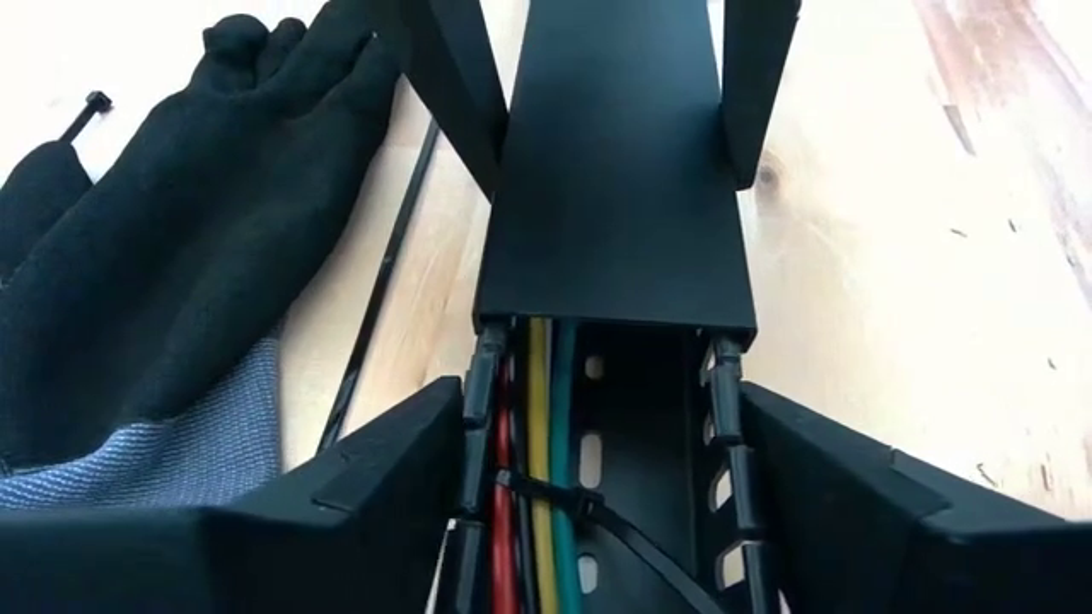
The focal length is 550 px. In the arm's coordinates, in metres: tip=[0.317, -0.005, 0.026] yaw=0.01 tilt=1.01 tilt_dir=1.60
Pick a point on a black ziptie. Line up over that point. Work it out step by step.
Black ziptie: at (572, 505)
Where the gripper would land: (598, 448)
Offset right in the image ≈ -0.006 m
Offset up in the image ≈ -0.015 m
Image right, in the arm's axes = (cos(yaw), sin(yaw)) = (cos(0.01), sin(0.01)) = (1.000, 0.010)
Image up, in the arm's axes = (-sin(yaw), cos(yaw)) = (-0.010, 1.000)
Move = offset right × image right + offset up × image up = -0.006 × (1.000, 0.010) + (-0.015) × (-0.010, 1.000) = (-0.006, -0.015) m
Goal = tip + move = (0.317, -0.005) + (-0.006, -0.015) = (0.311, -0.020) m
Length of the move = √((-0.006)² + (-0.015)²) = 0.016 m
Already lined up (within 0.02 m)? 0.016 < 0.02, so yes
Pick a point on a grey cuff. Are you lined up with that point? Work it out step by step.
Grey cuff: at (188, 447)
Where the gripper would land: (598, 448)
Offset right in the image ≈ -0.097 m
Offset up in the image ≈ 0.002 m
Image right, in the arm's axes = (cos(yaw), sin(yaw)) = (cos(0.01), sin(0.01)) = (1.000, 0.010)
Image up, in the arm's axes = (-sin(yaw), cos(yaw)) = (-0.010, 1.000)
Move = offset right × image right + offset up × image up = -0.097 × (1.000, 0.010) + 0.002 × (-0.010, 1.000) = (-0.097, 0.001) m
Goal = tip + move = (0.317, -0.005) + (-0.097, 0.001) = (0.220, -0.004) m
Length of the move = √((-0.097)² + 0.001²) = 0.097 m
Lined up (within 0.02 m)? 0.097 ≥ 0.02, so no
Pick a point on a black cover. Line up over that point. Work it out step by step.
Black cover: at (615, 171)
Where the gripper would land: (598, 448)
Offset right in the image ≈ 0.004 m
Offset up in the image ≈ 0.043 m
Image right, in the arm's axes = (cos(yaw), sin(yaw)) = (cos(0.01), sin(0.01)) = (1.000, 0.010)
Image up, in the arm's axes = (-sin(yaw), cos(yaw)) = (-0.010, 1.000)
Move = offset right × image right + offset up × image up = 0.004 × (1.000, 0.010) + 0.043 × (-0.010, 1.000) = (0.004, 0.043) m
Goal = tip + move = (0.317, -0.005) + (0.004, 0.043) = (0.321, 0.038) m
Length of the move = √(0.004² + 0.043²) = 0.043 m
Already lined up (within 0.02 m)? 0.043 ≥ 0.02, so no
